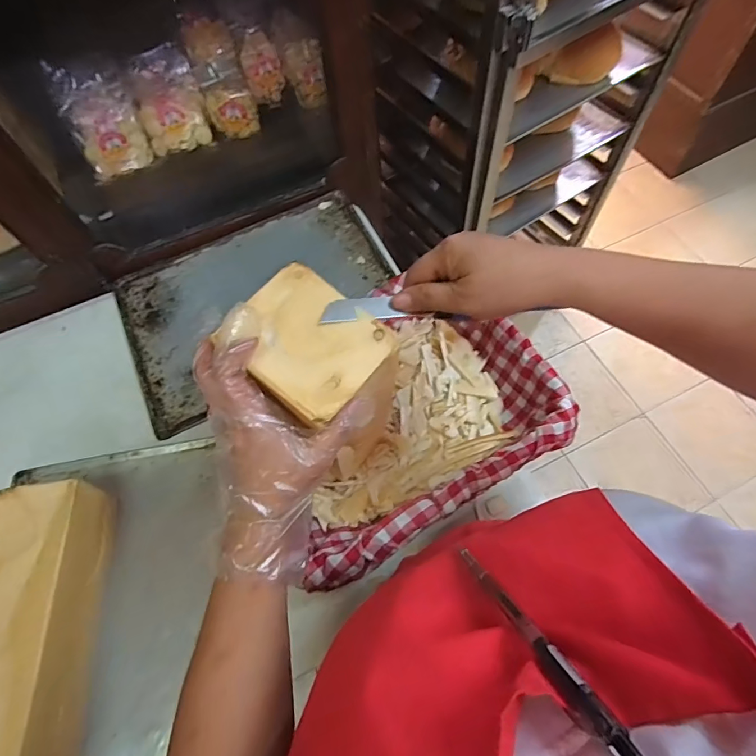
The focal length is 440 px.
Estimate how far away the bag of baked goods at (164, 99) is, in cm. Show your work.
Opposite edges: (156, 47), (190, 151)
Real size: about 19.7 cm
Size in pixels = sqrt((190 - 156)^2 + (151 - 47)^2) = 109 px
Depth = focal length * real size / size in pixels = 440 * 19.7 / 109 = 79.5 cm
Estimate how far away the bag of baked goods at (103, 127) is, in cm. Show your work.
Opposite edges: (78, 59), (125, 174)
Real size: about 21.6 cm
Size in pixels = sqrt((125 - 78)^2 + (174 - 59)^2) = 124 px
Depth = focal length * real size / size in pixels = 440 * 21.6 / 124 = 76.6 cm
